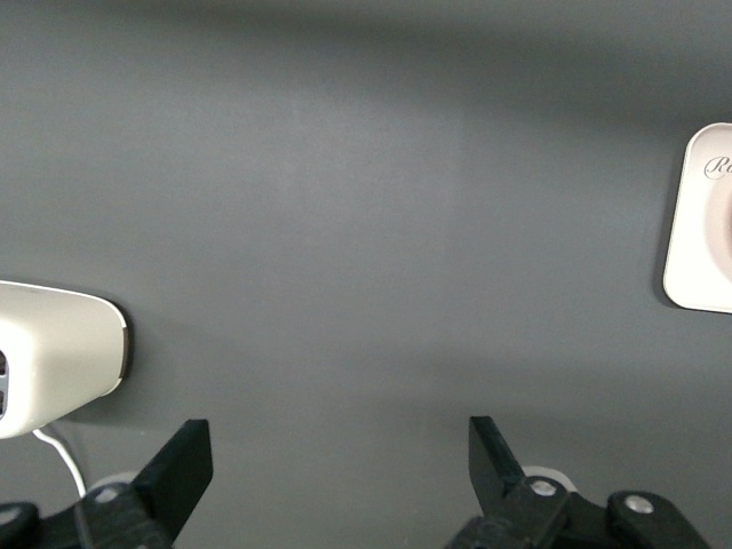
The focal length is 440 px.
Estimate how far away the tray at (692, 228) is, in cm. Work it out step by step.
Physical span ≈ 21.3 cm
Edges: (697, 133), (697, 309)
Span in pixels = 309 − 133 = 176 px
Depth = focal length × physical span / span in pixels = 440 × 21.3 / 176 = 53.2 cm
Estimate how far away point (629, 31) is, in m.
0.52
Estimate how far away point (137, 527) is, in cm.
8.9
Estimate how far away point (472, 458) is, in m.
0.14
